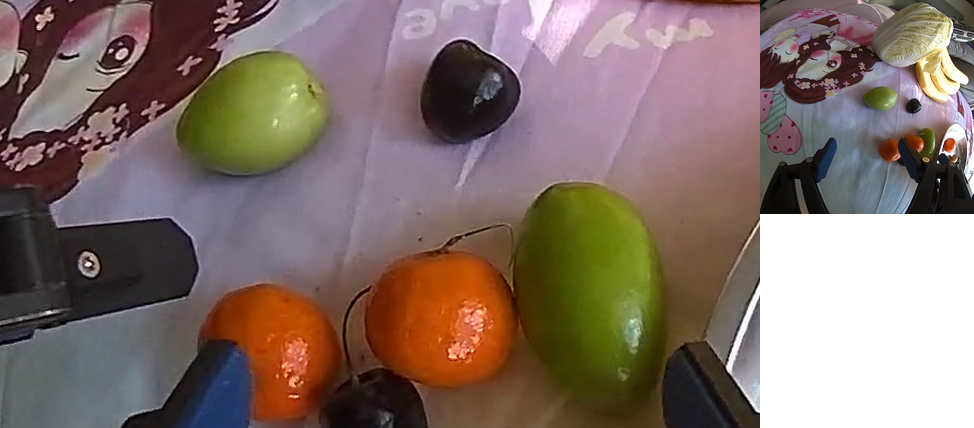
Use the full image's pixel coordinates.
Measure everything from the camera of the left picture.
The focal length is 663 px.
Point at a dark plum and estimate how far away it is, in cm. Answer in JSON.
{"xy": [467, 91], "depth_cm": 19.5}
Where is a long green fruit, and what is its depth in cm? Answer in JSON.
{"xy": [592, 295], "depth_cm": 14.2}
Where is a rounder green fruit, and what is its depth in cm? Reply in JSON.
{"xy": [249, 113], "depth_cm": 20.1}
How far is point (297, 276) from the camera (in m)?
0.19
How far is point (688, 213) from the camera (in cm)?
17.5
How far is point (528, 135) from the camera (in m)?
0.20
